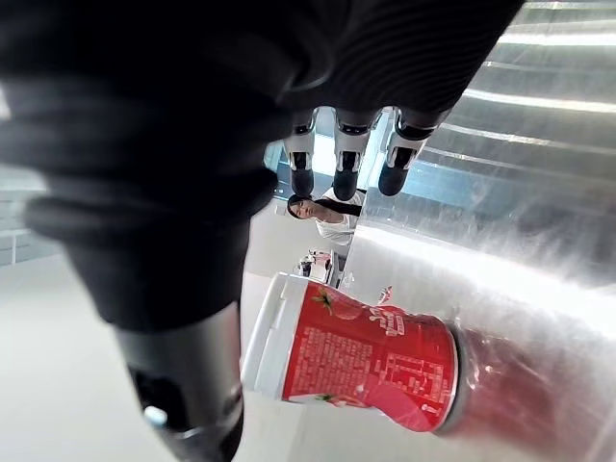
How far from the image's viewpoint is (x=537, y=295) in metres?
0.127

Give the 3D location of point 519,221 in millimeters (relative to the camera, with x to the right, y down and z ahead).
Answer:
(111, -10, 148)

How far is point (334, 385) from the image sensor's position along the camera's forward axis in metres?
0.142

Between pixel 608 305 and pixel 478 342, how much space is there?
6.6 cm

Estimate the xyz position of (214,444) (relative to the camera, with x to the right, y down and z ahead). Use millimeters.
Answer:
(-22, 51, 73)

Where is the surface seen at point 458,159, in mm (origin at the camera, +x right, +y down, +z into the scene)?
(119, -62, 219)

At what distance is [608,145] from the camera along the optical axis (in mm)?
109

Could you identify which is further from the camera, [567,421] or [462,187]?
[462,187]

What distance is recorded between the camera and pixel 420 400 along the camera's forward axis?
0.475 feet

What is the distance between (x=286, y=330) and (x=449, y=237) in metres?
0.139

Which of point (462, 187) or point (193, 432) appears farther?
point (462, 187)

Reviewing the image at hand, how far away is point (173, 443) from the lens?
71 millimetres

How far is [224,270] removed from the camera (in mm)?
60

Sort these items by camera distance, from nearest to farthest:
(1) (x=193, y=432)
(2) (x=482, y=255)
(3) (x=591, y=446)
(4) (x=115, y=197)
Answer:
1. (4) (x=115, y=197)
2. (1) (x=193, y=432)
3. (3) (x=591, y=446)
4. (2) (x=482, y=255)

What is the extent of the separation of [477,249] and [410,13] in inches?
5.92

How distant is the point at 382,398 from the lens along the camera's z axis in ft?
0.477

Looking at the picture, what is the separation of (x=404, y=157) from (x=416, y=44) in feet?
0.276

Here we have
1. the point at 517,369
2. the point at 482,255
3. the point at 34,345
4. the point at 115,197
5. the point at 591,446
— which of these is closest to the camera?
the point at 115,197

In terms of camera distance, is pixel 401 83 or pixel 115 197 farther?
pixel 401 83

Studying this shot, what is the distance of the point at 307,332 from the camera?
144mm

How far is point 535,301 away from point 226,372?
0.134 meters

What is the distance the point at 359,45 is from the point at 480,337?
6.02 inches

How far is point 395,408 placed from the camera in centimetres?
14.7
